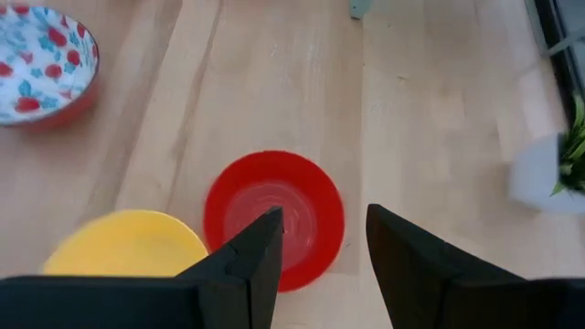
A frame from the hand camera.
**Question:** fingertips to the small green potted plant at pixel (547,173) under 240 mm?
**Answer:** No.

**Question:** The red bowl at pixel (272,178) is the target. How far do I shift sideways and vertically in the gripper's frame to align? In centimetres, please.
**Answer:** The alignment correction needed for the red bowl at pixel (272,178) in the gripper frame is 3.1 cm to the left and 5.7 cm down.

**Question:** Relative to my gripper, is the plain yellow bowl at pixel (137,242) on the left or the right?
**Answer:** The answer is left.

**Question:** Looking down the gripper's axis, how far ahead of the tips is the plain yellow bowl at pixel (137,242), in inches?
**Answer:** 4.5 in from the fingertips.

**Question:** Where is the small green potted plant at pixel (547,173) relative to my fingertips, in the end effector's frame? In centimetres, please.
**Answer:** It's 24.5 cm to the right, 5.4 cm down and 17.8 cm forward in the gripper's frame.

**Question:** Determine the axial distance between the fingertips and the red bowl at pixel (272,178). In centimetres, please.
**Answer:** 17.0 cm.

